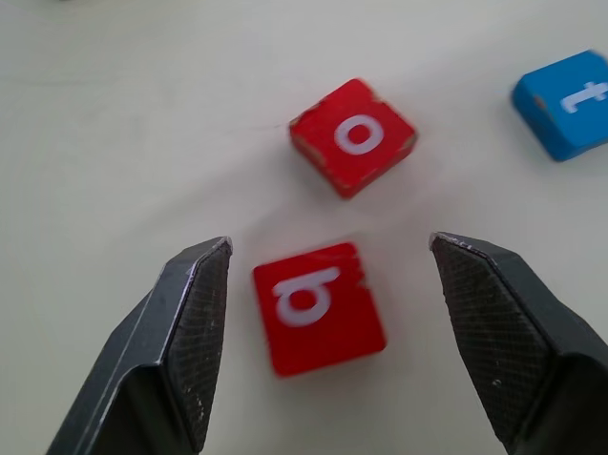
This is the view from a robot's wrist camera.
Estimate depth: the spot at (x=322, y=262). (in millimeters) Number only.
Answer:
108
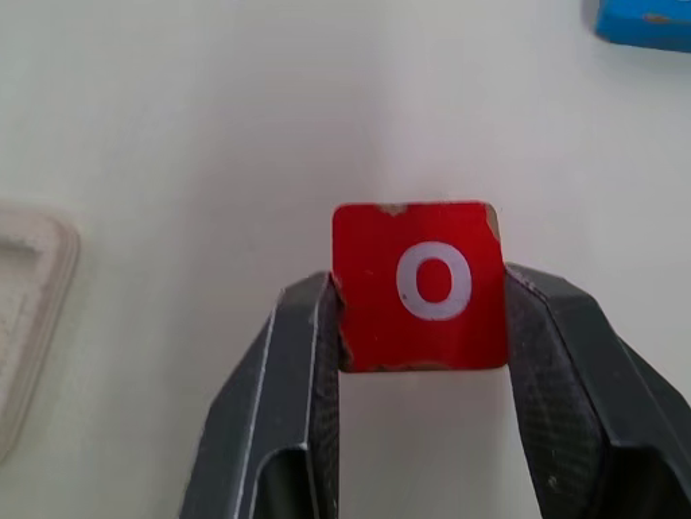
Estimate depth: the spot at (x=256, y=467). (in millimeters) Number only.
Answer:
57
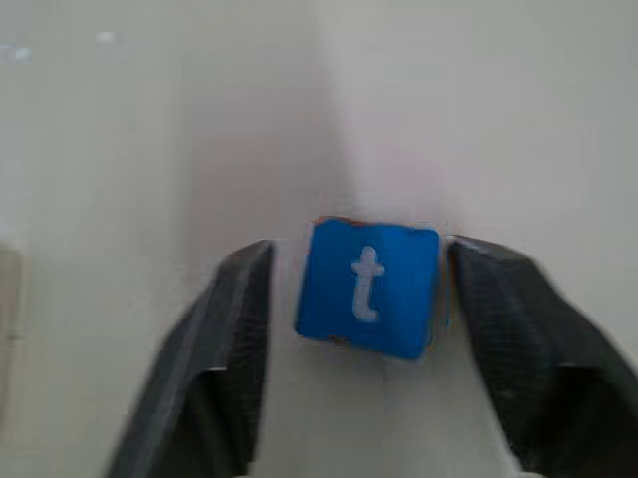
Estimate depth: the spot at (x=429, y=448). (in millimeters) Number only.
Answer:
85
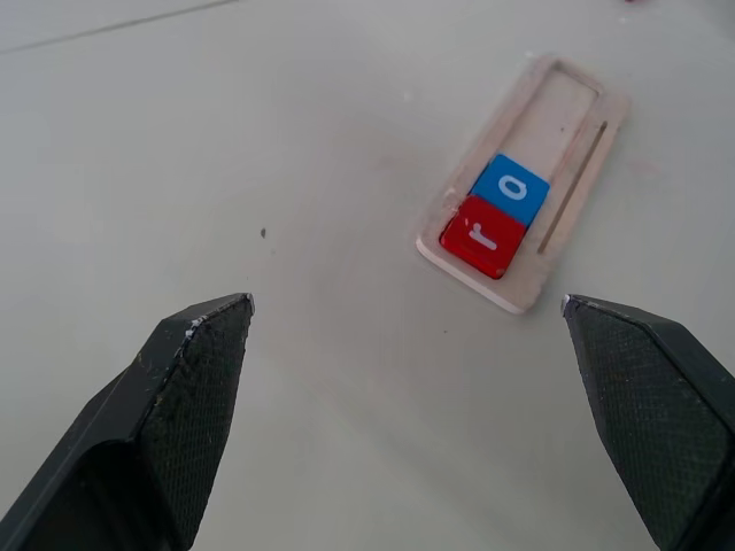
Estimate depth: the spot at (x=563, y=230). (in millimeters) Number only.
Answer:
220
